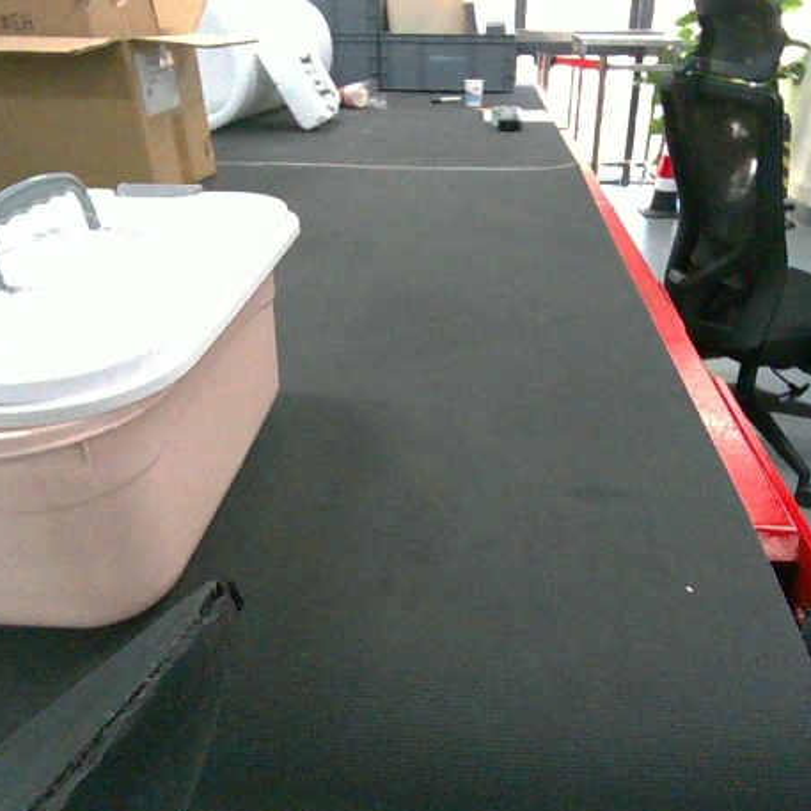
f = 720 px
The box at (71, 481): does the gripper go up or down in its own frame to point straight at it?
Down.
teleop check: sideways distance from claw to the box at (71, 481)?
177 millimeters left.
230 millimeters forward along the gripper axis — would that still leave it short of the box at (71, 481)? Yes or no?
No.
